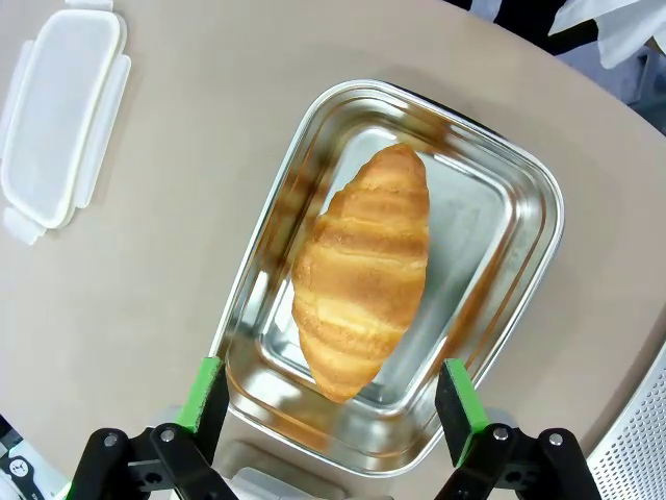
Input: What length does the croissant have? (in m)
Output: 0.127 m
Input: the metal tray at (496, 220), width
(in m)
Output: 0.126 m
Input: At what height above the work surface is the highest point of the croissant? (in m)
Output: 0.048 m
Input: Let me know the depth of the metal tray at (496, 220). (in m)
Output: 0.198 m
